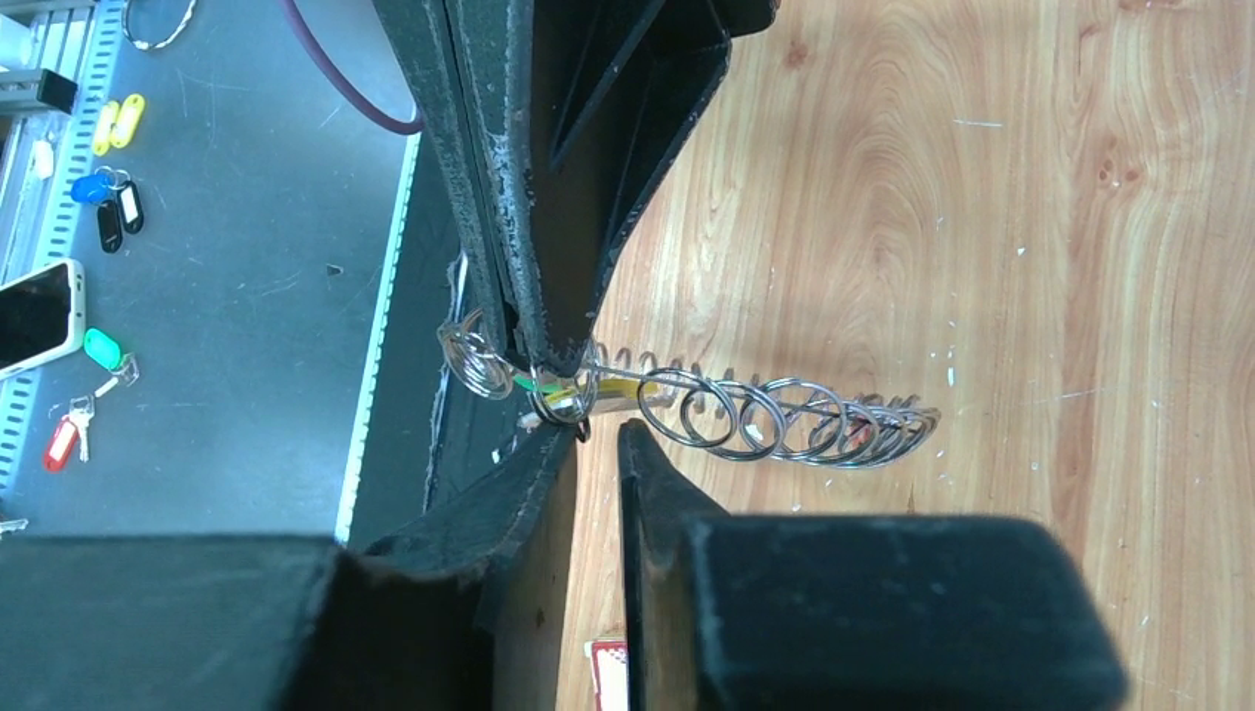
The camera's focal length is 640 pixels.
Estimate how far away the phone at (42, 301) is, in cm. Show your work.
True size ≈ 8.2 cm
Opposite edges: (42, 268), (42, 363)
Apparent size = 363 − 268 = 95 px
Depth = focal length × true size / apparent size = 640 × 8.2 / 95 = 55.2 cm
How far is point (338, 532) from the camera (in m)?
0.413
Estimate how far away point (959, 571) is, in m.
0.032
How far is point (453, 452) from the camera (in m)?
0.394
